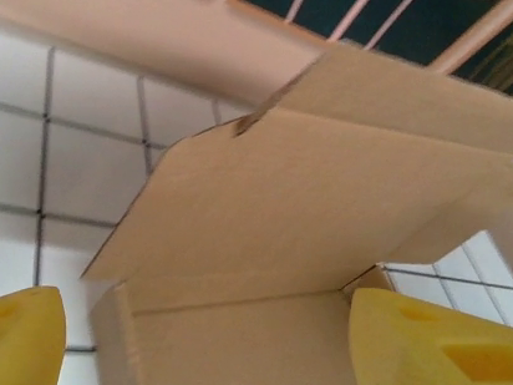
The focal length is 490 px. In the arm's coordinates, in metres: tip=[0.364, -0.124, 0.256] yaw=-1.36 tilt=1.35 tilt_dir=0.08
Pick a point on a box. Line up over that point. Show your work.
Box: at (301, 206)
Spot straight below the gripper: below the picture
Offset right in the picture ≈ 0.137 m
Offset up in the picture ≈ 0.161 m
Picture right, in the arm's axes = (cos(yaw), sin(yaw)) = (cos(-1.36), sin(-1.36)) = (0.209, -0.978)
Picture up, in the arm's axes = (-sin(yaw), cos(yaw)) = (0.978, 0.209)
Move = offset right * picture right + offset up * picture up = 0.137 * (0.209, -0.978) + 0.161 * (0.978, 0.209) = (0.186, -0.100) m
Goal = tip + move = (0.364, -0.124) + (0.186, -0.100) = (0.550, -0.224) m
Length of the move = sqrt(0.186^2 + (-0.100)^2) = 0.211 m
Lined up already (within 0.02 m)? 0.211 >= 0.02, so no
